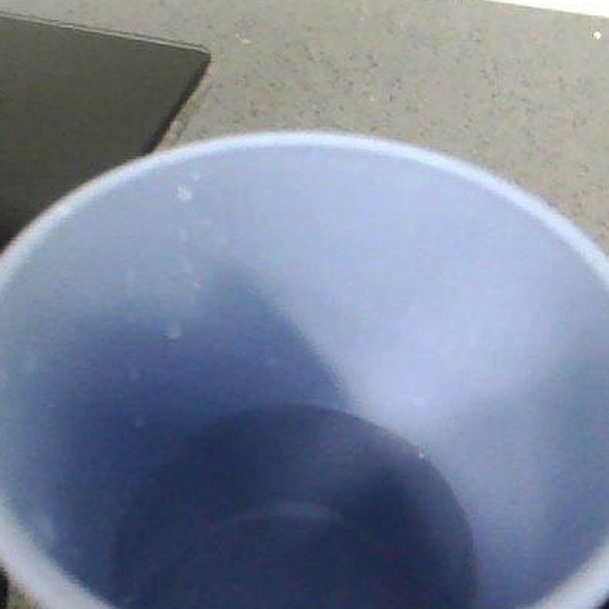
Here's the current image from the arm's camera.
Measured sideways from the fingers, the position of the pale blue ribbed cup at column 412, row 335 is 2.0 cm right.
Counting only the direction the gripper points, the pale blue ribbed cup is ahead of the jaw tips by 2.7 cm.
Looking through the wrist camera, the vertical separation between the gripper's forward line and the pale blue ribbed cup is 2.5 cm up.
